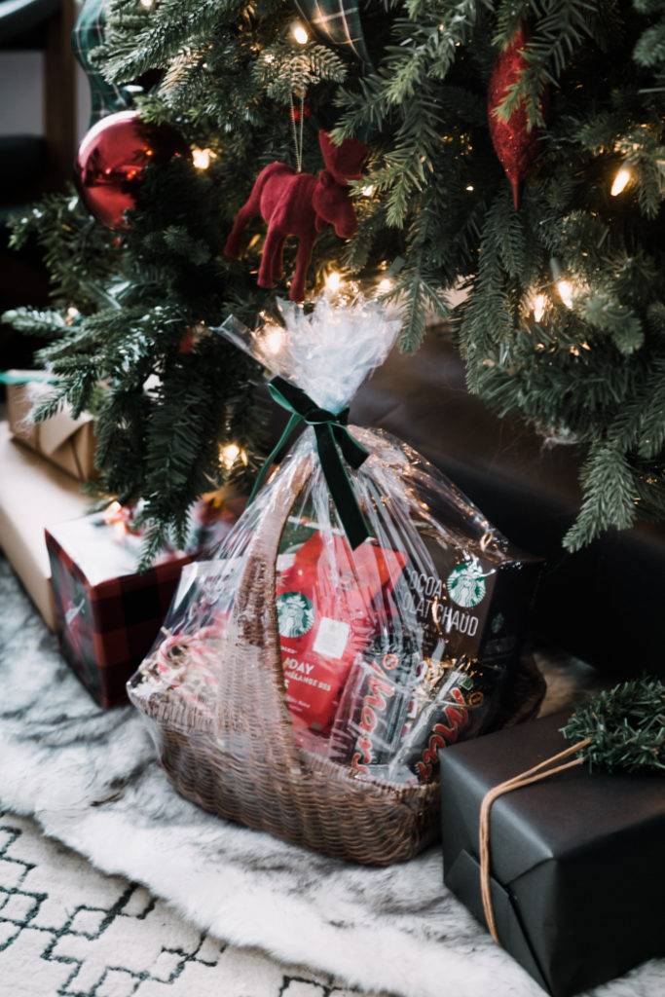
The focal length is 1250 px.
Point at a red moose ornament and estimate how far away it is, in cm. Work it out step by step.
Position in the image: (300, 208)
Endpoints: (258, 284), (356, 140)
Apparent size = sqrt((356 - 258)**2 + (284 - 140)**2) = 174 px
Real size ~ 15.9 cm
Distance from the camera = focal length * real size / apparent size = 1250 * 15.9 / 174 = 114.2 cm
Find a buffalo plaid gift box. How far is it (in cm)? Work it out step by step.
Position in the image: (118, 594)
Endpoints: (72, 666), (202, 504)
Apparent size = sqrt((202 - 72)**2 + (666 - 504)**2) = 208 px
Real size ~ 22.5 cm
Distance from the camera = focal length * real size / apparent size = 1250 * 22.5 / 208 = 135.2 cm
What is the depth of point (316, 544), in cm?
121.3
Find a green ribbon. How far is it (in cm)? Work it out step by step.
Position in the image: (325, 451)
Endpoints: (281, 377), (367, 536)
Apparent size = sqrt((367 - 281)**2 + (536 - 377)**2) = 181 px
Real size ~ 16.7 cm
Distance from the camera = focal length * real size / apparent size = 1250 * 16.7 / 181 = 115.3 cm
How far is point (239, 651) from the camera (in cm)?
111.1
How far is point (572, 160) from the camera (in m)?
1.020
